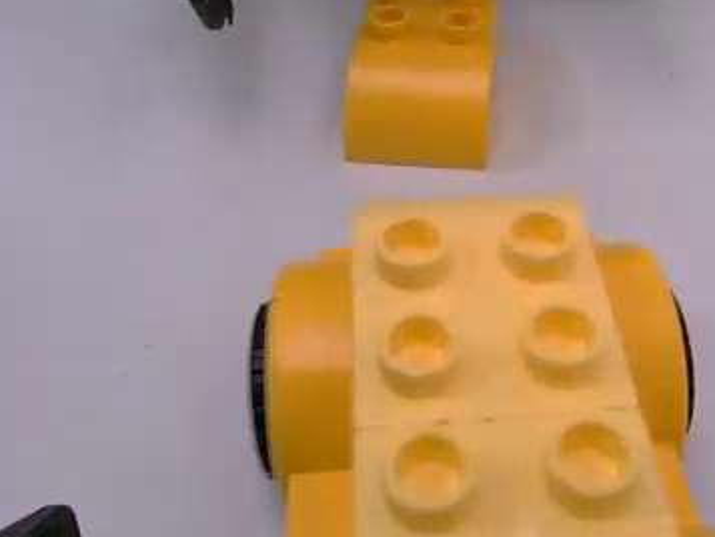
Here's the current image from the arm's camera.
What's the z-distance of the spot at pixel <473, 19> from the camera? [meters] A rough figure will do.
Roughly 0.18 meters from the viewpoint.
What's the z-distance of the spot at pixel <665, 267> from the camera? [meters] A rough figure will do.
Roughly 0.15 meters from the viewpoint.
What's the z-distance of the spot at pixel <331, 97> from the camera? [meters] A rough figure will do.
Roughly 0.20 meters from the viewpoint.
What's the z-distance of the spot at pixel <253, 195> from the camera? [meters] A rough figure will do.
Roughly 0.17 meters from the viewpoint.
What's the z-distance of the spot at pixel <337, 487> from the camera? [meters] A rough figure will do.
Roughly 0.10 meters from the viewpoint.
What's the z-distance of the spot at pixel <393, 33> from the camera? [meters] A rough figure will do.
Roughly 0.17 meters from the viewpoint.
